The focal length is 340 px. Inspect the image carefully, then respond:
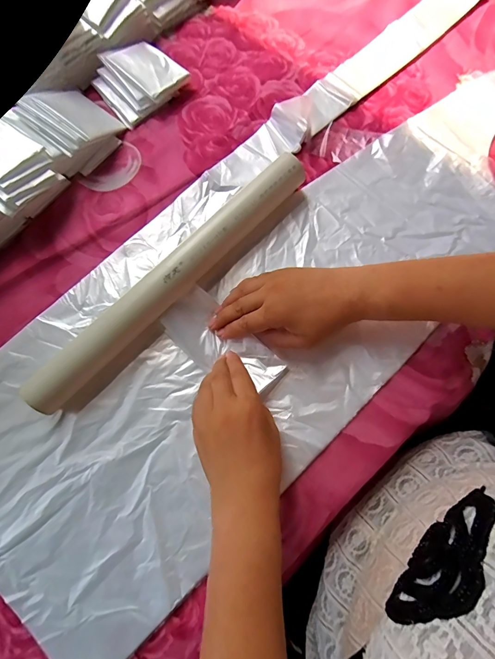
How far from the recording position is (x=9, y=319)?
1.183 ft

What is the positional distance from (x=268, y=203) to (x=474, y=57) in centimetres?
34.7

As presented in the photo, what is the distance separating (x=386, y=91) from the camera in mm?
415

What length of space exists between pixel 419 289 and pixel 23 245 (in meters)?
0.41

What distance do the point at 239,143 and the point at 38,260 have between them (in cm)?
27.0

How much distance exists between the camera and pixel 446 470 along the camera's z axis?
33.6 cm

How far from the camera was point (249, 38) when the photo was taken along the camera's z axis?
44.0 cm

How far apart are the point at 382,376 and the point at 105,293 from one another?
304 mm

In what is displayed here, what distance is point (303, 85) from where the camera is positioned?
423 millimetres

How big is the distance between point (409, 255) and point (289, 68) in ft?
0.94

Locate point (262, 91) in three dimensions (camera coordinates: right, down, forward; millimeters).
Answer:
(19, -297, 418)

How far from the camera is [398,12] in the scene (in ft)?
1.44

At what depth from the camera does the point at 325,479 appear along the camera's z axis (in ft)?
1.06

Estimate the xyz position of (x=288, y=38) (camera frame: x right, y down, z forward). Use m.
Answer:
(0.053, -0.378, 0.435)

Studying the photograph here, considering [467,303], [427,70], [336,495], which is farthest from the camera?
[427,70]

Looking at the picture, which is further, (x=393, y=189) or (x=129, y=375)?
(x=393, y=189)

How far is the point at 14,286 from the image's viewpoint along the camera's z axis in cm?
36.9

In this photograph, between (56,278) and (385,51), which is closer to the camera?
(56,278)

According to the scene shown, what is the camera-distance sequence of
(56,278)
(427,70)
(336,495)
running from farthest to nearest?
(427,70), (56,278), (336,495)

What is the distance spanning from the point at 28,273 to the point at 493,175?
1.743 ft

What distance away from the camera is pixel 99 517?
0.31 meters

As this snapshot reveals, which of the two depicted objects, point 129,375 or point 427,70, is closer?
point 129,375

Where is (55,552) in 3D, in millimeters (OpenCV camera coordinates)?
(-174, 203, 304)
